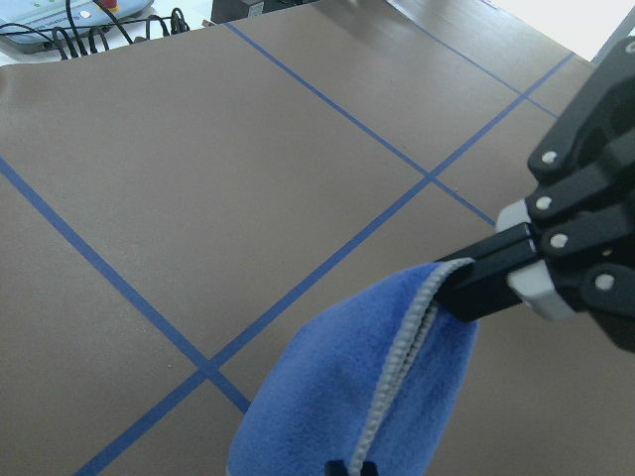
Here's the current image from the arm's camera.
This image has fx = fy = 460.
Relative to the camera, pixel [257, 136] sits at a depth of 22.2in.
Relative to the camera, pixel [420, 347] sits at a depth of 6.7in.
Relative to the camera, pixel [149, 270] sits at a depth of 15.9in.
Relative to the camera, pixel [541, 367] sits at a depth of 18.3in.
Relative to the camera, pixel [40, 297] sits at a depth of 14.2in.
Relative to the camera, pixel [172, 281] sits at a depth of 15.9in.
